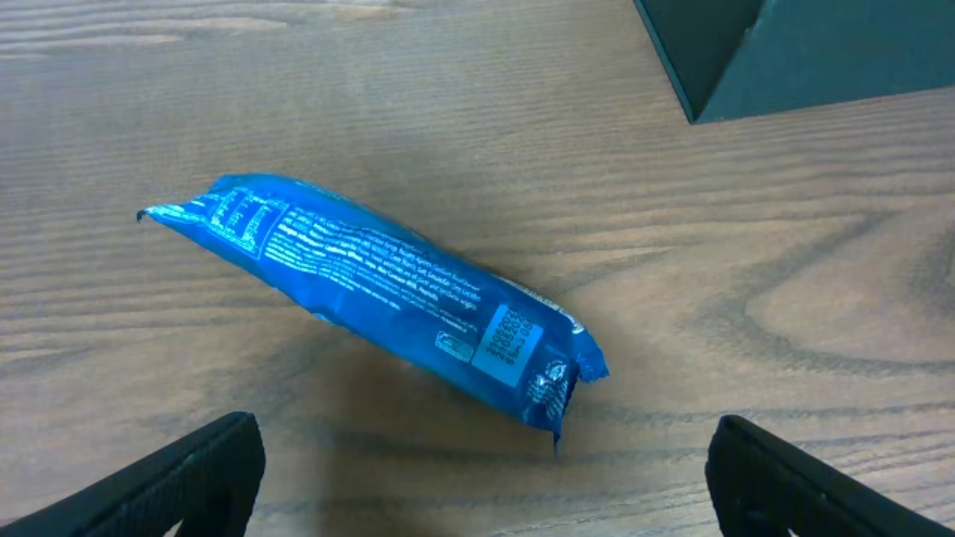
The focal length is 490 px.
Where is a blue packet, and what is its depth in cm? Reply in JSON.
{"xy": [469, 325], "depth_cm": 16.6}
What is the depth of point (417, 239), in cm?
18.2
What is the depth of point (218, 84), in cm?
26.2
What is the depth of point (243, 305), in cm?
21.0
